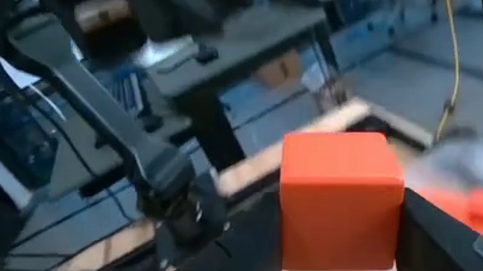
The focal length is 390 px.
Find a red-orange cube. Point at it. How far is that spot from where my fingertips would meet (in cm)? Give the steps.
Where the fingertips would meet: pixel (335, 207), depth ≈ 10.9 cm
Red-orange cube: pixel (341, 202), depth ≈ 9.4 cm
Ahead = object depth − fingertip depth = 9.4 − 10.9 = -1.5 cm
Right of the fingertips ≈ 0.0 cm
Down from the fingertips ≈ -0.4 cm
Straight-line distance = √(ahead² + right² + down²) = √((-1.5)² + 0.0² + (-0.4)²) = 1.6 cm
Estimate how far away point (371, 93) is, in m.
2.908
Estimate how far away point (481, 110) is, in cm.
224.4
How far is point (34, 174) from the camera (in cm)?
328.4
